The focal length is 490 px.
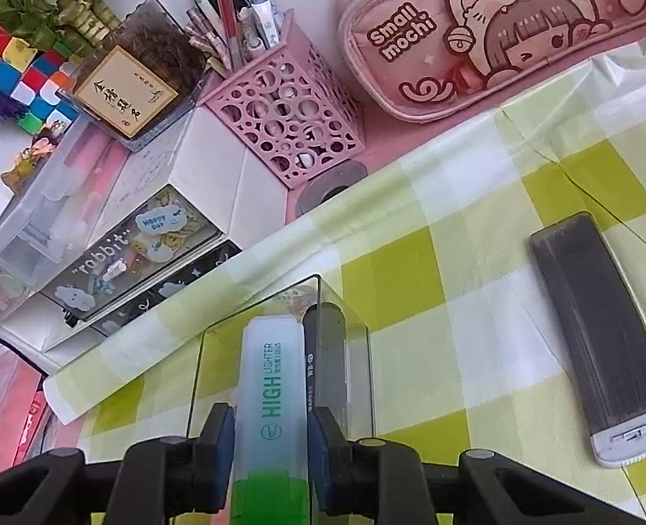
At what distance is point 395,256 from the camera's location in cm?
26.6

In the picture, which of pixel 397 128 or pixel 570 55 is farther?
pixel 397 128

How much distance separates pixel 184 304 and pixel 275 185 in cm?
12.0

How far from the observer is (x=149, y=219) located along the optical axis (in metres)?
0.28

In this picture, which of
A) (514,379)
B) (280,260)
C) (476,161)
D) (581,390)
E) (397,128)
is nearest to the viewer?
(581,390)

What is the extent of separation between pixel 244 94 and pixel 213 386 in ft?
0.62

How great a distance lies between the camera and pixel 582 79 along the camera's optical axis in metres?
0.23

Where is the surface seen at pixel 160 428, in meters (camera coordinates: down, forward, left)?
(0.106, 0.294, 0.103)

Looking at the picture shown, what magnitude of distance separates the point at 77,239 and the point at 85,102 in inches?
4.04

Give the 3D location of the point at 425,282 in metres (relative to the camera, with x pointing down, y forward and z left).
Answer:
(0.009, 0.243, -0.051)

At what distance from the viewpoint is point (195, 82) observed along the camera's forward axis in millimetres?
335

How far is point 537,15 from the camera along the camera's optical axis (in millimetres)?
251

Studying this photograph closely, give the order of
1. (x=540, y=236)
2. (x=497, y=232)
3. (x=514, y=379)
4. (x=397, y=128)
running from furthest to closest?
(x=397, y=128) → (x=497, y=232) → (x=540, y=236) → (x=514, y=379)

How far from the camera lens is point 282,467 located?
12.9 cm

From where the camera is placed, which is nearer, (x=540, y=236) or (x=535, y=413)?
(x=535, y=413)

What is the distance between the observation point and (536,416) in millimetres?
167

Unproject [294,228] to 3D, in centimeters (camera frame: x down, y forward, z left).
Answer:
(-1.9, 27.4, 1.6)

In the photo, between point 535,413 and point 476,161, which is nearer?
point 535,413

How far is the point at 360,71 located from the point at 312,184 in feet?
0.33

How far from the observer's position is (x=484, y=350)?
19.9 centimetres

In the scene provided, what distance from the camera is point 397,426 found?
201mm

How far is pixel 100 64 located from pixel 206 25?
0.08m

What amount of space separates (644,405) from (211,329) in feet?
0.85
